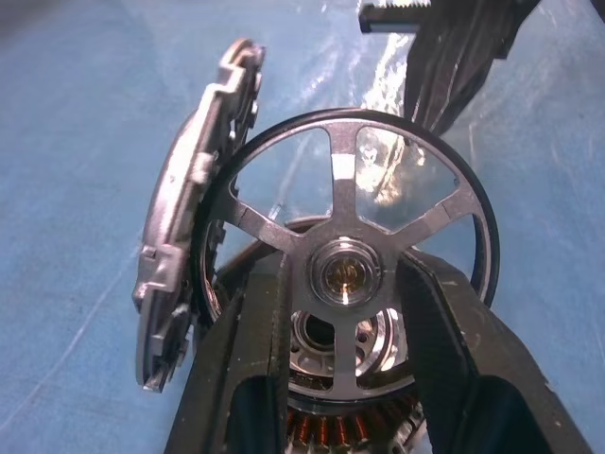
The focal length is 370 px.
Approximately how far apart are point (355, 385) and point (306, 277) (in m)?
0.038

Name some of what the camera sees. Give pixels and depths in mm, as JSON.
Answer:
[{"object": "spoked rotor", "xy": [344, 274], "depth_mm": 95}]

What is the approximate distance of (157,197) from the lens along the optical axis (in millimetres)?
80

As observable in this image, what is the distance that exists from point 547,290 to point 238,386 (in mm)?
164

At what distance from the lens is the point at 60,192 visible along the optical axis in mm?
228

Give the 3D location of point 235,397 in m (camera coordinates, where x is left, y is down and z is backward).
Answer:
(0.011, 0.026, -0.057)

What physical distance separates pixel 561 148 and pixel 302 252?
0.216 meters

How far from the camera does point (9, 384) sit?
6.16 inches

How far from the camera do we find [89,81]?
30.9cm

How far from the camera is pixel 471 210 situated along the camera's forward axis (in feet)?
0.319

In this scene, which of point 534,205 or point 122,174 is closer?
point 534,205

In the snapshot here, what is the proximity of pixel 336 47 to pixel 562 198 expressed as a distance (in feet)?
0.713

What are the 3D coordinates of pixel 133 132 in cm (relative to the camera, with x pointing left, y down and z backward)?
(12.1, -7.1, -26.1)

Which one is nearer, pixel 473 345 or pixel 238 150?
pixel 473 345

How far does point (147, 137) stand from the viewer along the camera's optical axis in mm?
257

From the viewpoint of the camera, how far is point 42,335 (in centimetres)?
17.0

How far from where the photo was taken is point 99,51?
344mm
